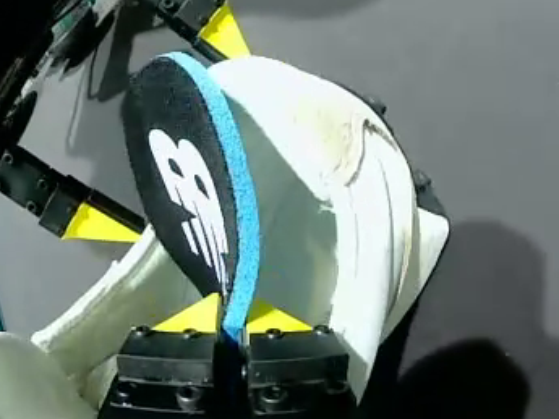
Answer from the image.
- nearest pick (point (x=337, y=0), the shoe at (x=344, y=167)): the shoe at (x=344, y=167)
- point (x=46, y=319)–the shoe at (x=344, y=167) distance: 329 millimeters
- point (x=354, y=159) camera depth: 104 millimeters
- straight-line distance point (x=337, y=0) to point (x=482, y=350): 268 millimeters
